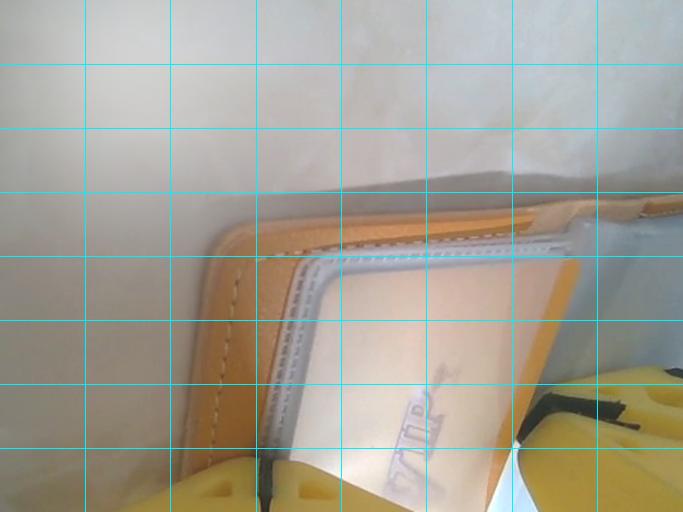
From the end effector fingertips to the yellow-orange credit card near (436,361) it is 1.4 inches.
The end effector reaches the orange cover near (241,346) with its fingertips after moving 0.1 inches to the left, 1.1 inches up and 0.1 inches back.
